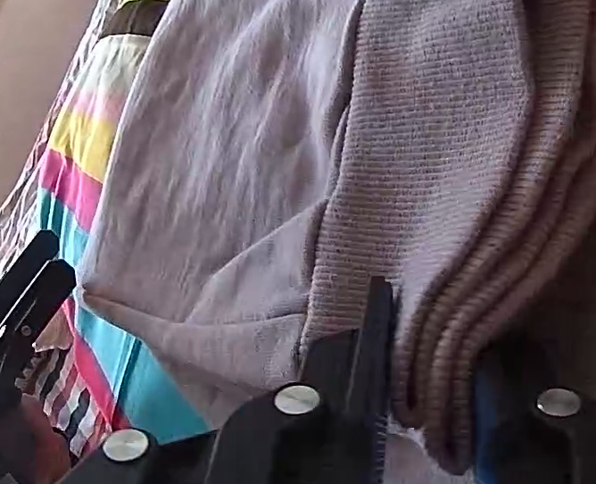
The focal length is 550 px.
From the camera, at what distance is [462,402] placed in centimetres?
9.5

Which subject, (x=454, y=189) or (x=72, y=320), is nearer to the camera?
(x=454, y=189)

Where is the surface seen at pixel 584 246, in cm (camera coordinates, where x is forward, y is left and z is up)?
(10.9, -6.2, -0.2)

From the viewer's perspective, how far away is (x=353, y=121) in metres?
0.12

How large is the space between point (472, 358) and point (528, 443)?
25 mm

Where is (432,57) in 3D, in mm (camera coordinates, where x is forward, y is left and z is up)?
(110, -28, 39)

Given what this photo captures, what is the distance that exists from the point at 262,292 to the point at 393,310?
71 mm

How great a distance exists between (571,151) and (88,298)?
0.785 ft

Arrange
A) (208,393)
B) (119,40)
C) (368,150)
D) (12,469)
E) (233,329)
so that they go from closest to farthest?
(368,150) → (233,329) → (208,393) → (12,469) → (119,40)

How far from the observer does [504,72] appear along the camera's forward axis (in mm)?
98

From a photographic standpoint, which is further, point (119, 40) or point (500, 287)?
point (119, 40)

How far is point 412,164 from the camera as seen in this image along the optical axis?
111 millimetres

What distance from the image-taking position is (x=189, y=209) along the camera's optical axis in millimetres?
225

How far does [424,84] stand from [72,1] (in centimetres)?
238.5

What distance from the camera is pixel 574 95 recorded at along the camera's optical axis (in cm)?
9.2

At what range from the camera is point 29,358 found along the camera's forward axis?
25.2 cm

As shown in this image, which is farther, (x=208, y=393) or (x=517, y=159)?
(x=208, y=393)

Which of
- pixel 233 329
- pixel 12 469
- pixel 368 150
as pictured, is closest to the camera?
pixel 368 150

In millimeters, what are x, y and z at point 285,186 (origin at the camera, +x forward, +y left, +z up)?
(183, 4, 18)

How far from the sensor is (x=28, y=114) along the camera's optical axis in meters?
2.05

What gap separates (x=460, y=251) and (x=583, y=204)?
0.03 m

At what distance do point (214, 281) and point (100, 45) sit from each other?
18.27 inches

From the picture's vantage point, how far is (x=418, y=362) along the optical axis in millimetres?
99
